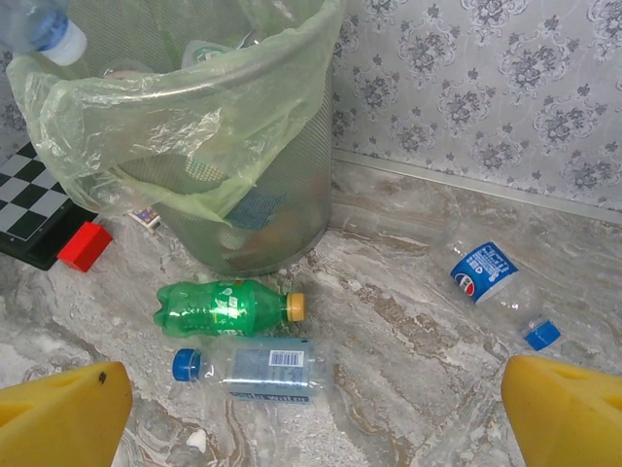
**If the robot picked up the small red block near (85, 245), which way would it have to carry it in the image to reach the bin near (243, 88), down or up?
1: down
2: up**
2

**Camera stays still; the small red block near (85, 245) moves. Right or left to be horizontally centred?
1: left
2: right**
2

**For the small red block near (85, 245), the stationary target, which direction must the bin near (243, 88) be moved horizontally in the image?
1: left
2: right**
1

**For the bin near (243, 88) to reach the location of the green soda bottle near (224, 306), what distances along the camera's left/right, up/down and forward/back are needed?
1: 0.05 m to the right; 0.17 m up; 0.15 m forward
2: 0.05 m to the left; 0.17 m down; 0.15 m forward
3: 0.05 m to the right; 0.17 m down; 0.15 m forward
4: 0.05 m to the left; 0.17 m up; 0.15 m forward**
2

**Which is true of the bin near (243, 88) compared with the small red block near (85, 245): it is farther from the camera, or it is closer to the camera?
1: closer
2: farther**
1

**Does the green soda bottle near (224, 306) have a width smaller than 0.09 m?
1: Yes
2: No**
1

